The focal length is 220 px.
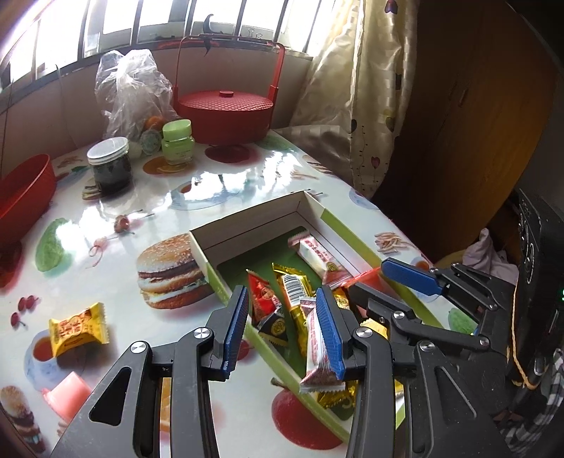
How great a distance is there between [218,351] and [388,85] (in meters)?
0.748

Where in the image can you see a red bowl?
(21, 194)

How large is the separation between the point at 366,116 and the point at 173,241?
64.5 centimetres

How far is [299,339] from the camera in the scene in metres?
0.169

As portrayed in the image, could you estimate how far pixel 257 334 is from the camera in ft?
0.458

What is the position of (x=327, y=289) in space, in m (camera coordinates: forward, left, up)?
(0.115, -0.026, -0.029)

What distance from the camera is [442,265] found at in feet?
2.521

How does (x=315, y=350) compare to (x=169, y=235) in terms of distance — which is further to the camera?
(x=169, y=235)

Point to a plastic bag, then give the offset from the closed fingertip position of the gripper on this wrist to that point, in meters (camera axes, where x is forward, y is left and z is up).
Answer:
(129, 93), offset (0.108, 0.255, 0.276)

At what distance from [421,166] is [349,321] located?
96.6 cm

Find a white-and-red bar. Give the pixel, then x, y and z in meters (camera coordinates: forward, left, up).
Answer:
(319, 255), at (0.215, -0.039, -0.018)

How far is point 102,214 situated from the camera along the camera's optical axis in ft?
0.701

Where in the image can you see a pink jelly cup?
(69, 396)

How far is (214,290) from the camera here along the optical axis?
0.610ft

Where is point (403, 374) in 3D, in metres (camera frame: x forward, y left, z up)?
(0.062, -0.048, -0.054)

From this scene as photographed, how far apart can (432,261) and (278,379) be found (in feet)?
3.356

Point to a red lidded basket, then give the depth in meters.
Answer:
(225, 115), 0.341 meters

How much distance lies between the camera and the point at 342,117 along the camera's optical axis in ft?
2.046

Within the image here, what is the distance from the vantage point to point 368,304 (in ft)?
0.451

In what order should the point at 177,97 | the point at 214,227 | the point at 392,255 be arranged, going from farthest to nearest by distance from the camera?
the point at 177,97
the point at 392,255
the point at 214,227

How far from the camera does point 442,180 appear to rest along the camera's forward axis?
0.707m

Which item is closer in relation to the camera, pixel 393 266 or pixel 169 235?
pixel 393 266

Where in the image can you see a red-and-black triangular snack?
(266,306)
